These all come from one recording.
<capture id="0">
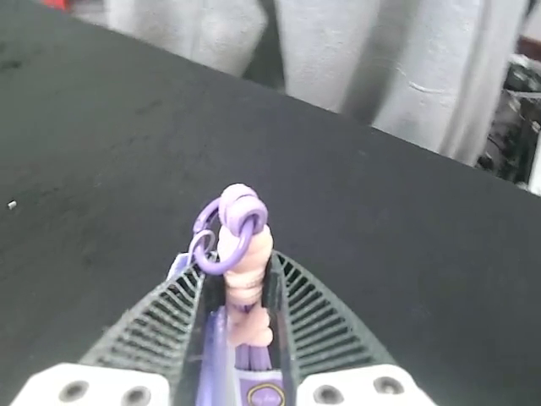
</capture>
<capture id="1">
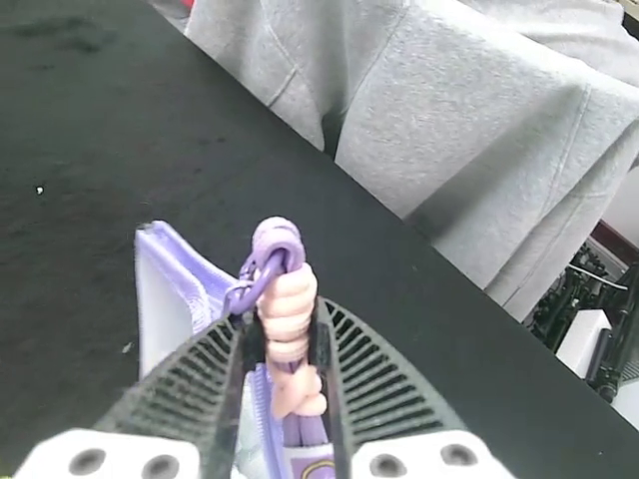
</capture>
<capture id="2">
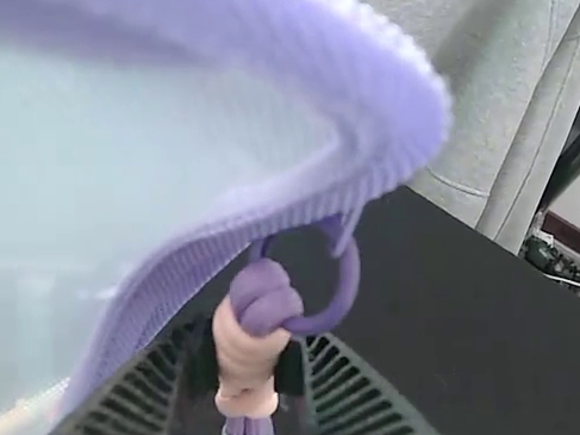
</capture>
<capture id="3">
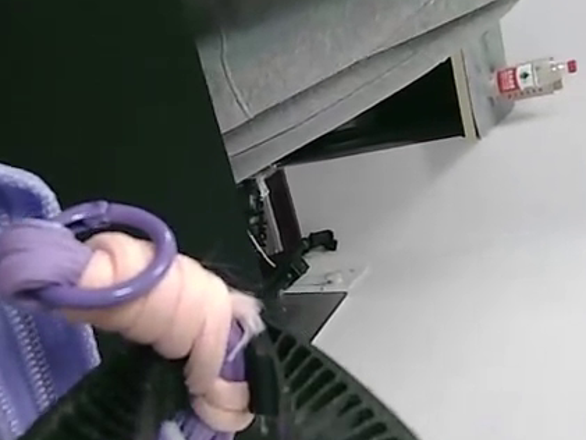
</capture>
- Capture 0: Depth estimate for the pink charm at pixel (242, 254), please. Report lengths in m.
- 0.118 metres
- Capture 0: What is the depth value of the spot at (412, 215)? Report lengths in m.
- 0.382 metres
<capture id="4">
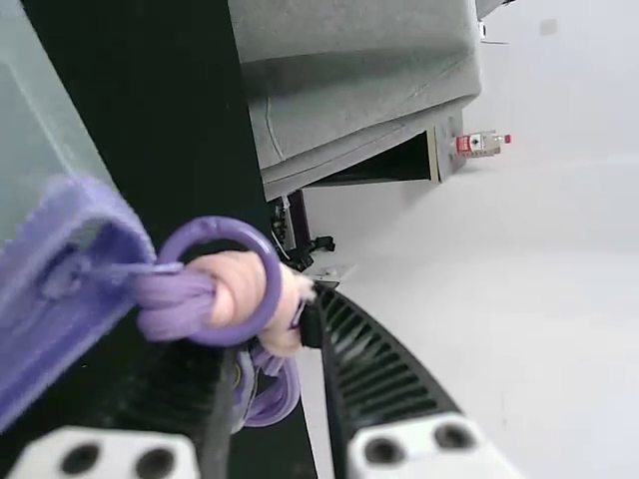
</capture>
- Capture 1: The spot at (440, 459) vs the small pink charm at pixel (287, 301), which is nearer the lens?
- the spot at (440, 459)
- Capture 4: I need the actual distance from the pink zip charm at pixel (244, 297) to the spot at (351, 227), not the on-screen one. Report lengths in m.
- 1.790 metres
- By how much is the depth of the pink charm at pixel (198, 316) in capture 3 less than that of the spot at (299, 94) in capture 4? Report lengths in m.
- 0.579 metres
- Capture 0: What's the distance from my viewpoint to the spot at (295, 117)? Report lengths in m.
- 0.437 metres
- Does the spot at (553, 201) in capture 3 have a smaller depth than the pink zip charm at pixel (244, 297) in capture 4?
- no
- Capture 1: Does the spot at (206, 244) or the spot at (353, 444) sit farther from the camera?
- the spot at (206, 244)
